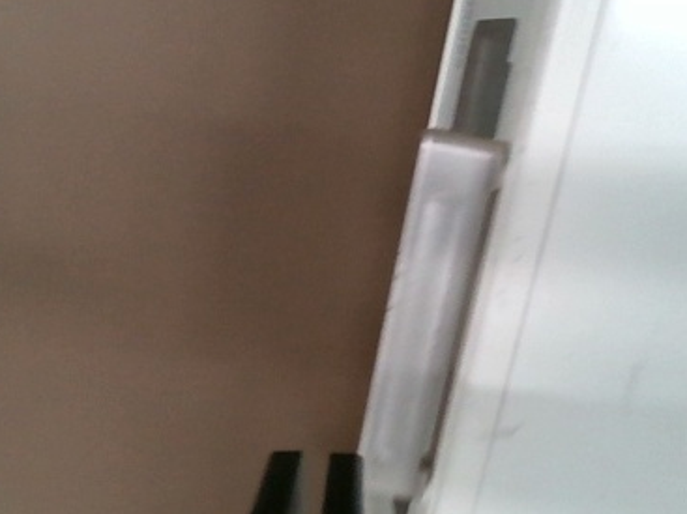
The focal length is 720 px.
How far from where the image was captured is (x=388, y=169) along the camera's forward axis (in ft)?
1.38

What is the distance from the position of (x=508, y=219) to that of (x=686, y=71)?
0.217 feet

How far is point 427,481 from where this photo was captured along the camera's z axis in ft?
0.83

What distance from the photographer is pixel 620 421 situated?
23.7cm

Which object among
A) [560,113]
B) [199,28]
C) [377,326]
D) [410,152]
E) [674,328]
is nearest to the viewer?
[560,113]

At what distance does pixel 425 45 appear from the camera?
0.40m

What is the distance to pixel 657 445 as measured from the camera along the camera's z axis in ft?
0.79

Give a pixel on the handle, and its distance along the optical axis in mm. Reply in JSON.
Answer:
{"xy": [440, 309], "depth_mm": 242}

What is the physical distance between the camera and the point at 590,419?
0.776ft

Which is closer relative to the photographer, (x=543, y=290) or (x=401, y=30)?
(x=543, y=290)

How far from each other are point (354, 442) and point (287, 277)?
122 mm

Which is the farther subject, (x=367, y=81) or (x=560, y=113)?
(x=367, y=81)

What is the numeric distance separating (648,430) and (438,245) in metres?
0.09

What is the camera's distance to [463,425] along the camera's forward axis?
238 mm

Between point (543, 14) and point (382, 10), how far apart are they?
201 millimetres

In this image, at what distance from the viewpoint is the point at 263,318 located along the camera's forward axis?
44.6cm

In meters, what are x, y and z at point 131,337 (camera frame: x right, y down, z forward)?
(-0.128, 0.049, 0.445)

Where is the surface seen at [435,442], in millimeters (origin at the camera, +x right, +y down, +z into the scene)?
(32, 64, 249)
